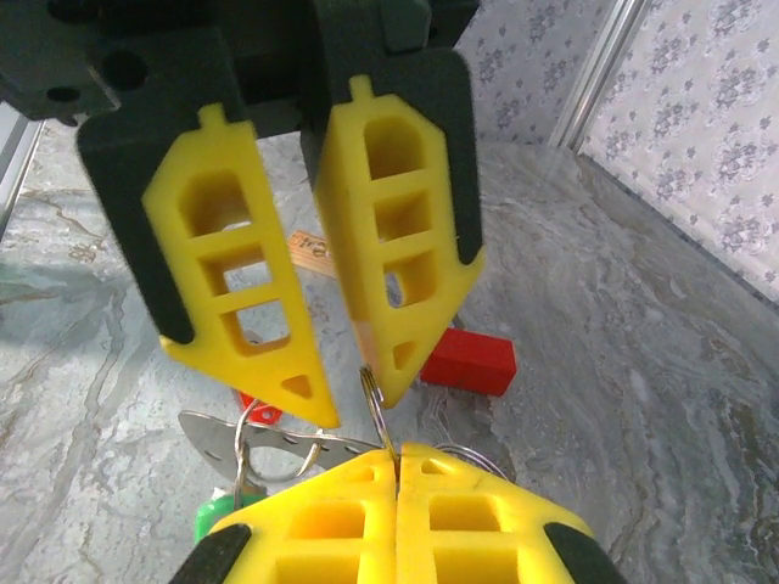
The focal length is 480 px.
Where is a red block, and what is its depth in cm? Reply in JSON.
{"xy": [471, 361], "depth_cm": 31.5}
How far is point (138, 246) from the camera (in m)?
0.077
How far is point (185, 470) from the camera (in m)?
0.251
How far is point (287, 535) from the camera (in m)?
0.064
